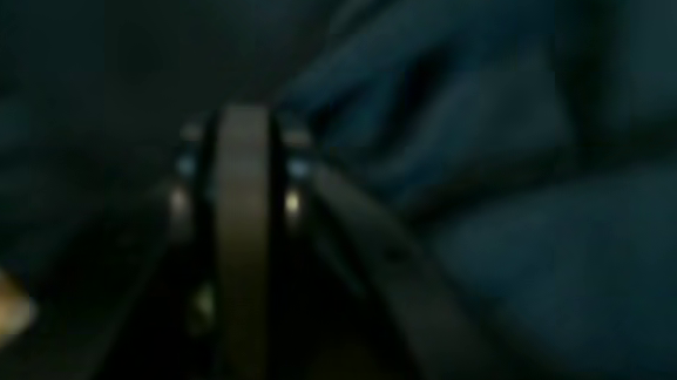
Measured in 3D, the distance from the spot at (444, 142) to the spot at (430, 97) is 1.2 cm.
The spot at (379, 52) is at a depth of 15.4 cm.
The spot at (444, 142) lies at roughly 15.5 cm from the camera.
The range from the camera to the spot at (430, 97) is 15.7 cm.
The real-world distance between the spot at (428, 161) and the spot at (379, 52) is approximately 2.8 cm.
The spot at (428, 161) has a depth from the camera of 15.4 cm.
